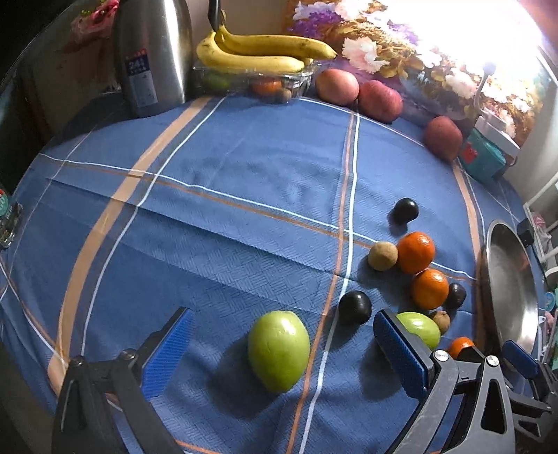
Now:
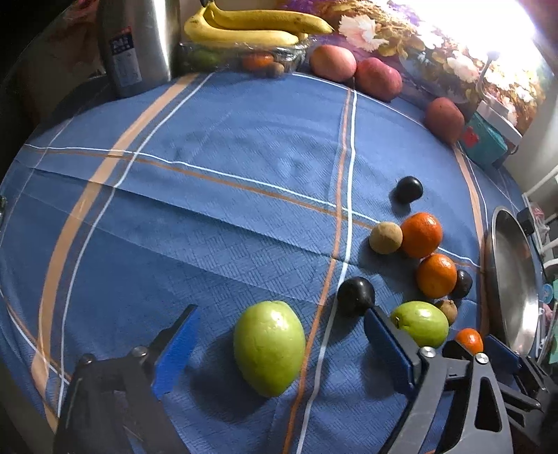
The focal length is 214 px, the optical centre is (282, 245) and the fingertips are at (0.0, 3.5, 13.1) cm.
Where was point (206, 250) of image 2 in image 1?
[224, 267]
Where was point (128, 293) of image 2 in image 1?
[152, 302]
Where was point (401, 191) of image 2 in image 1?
[398, 212]
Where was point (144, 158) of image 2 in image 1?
[164, 180]
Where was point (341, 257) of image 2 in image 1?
[343, 274]
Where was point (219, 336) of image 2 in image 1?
[235, 341]
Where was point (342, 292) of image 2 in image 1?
[342, 304]
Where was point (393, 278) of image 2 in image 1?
[389, 292]
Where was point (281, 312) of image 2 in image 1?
[290, 319]
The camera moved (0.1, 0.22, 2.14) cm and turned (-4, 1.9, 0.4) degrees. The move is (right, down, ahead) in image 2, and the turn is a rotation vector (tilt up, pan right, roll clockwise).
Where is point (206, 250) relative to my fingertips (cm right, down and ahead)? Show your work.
Same point in image 1: (224, 267)
Lens distortion: too large to triangulate
Estimated depth ≈ 13.3 cm
Right of the camera ≈ -4.9 cm
Down from the camera ≈ 0.3 cm
Offset = (right, down, depth) - fingertips = (-4.9, 0.3, 13.3) - (0.0, 3.5, 13.1) = (-4.9, -3.2, 0.2) cm
Would closing now pinch that exact spot? no
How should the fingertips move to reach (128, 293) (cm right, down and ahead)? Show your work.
Same point in image 1: (152, 302)
Lens distortion: too large to triangulate
Estimated depth ≈ 11.4 cm
Right of the camera ≈ -10.3 cm
Down from the camera ≈ 3.2 cm
Offset = (right, down, depth) - fingertips = (-10.3, 3.2, 11.4) - (0.0, 3.5, 13.1) = (-10.3, -0.3, -1.7) cm
Would closing now pinch that exact spot? no
